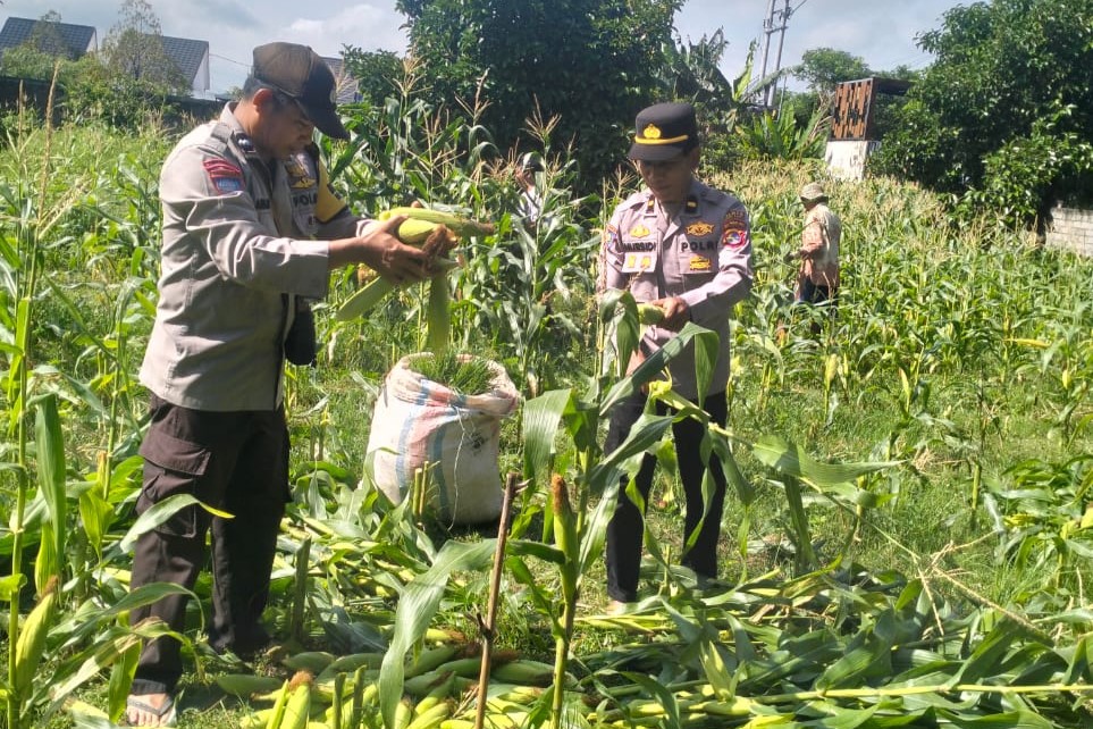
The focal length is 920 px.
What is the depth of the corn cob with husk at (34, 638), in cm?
197.1
